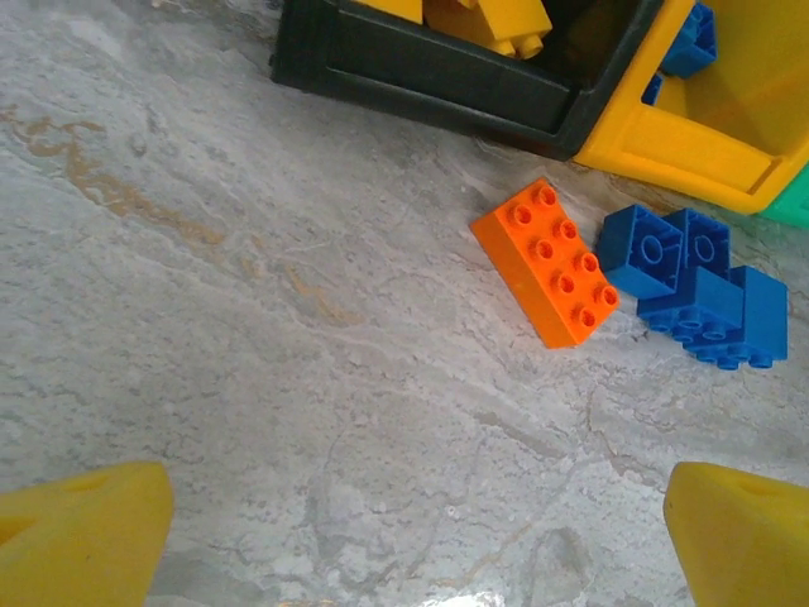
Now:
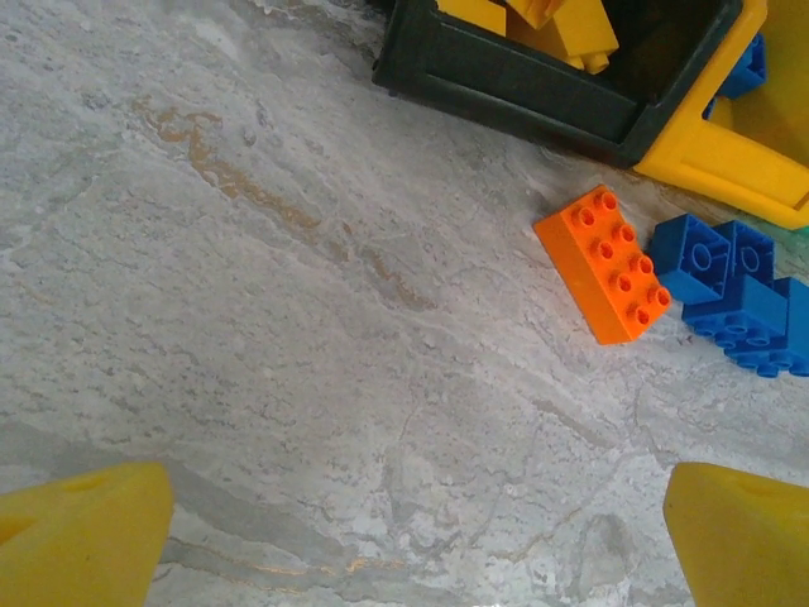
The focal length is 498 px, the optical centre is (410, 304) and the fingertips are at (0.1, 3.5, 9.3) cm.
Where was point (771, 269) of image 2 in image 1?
[727, 258]
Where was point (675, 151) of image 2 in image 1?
[616, 138]
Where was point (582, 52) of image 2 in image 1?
[510, 35]
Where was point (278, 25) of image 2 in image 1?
[170, 20]
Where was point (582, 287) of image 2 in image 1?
[524, 289]
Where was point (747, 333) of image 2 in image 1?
[702, 327]
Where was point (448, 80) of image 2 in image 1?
[354, 73]
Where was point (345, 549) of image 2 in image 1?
[266, 593]
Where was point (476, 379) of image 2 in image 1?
[409, 395]
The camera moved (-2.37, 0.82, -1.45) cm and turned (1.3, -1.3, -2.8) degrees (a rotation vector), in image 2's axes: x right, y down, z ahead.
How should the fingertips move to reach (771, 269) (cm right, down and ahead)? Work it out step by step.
Match in image 1: (727, 258)
Lens distortion: small
Without the rotation = (727, 258) rotated by (-1.3, 1.3, 2.8) degrees = (744, 285)
Parallax in x = 744 - 771 = -27 px
Pixels from centre = 744 - 410 = 334 px
Depth = (focal length * move right - pixels from centre * move ahead) / parallax = (498 * (-2.37) - 334 * (-1.45)) / (-27) = (-1180.26 - (-484.3)) / (-27) = -695.96 / (-27) = 25.8 cm
Right of the camera ≈ 19.0 cm
Down from the camera ≈ -1.8 cm
Offset = (right, down, depth) - fingertips = (19.0, -1.8, 25.8) - (0.1, 3.5, 9.3) = (18.9, -5.3, 16.5) cm
Between the fingers? no
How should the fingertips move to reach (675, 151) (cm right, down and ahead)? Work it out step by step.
Match in image 1: (616, 138)
Lens distortion: small
Without the rotation = (616, 138) rotated by (-1.3, 1.3, 2.8) degrees = (635, 159)
Parallax in x = 635 - 675 = -40 px
Pixels from centre = 635 - 410 = 225 px
Depth = (focal length * move right - pixels from centre * move ahead) / parallax = (498 * (-2.37) - 225 * (-1.45)) / (-40) = (-1180.26 - (-326.25)) / (-40) = -854.01 / (-40) = 21.4 cm
Right of the camera ≈ 11.5 cm
Down from the camera ≈ -6.7 cm
Offset = (right, down, depth) - fingertips = (11.5, -6.7, 21.4) - (0.1, 3.5, 9.3) = (11.4, -10.2, 12.1) cm
Between the fingers? no
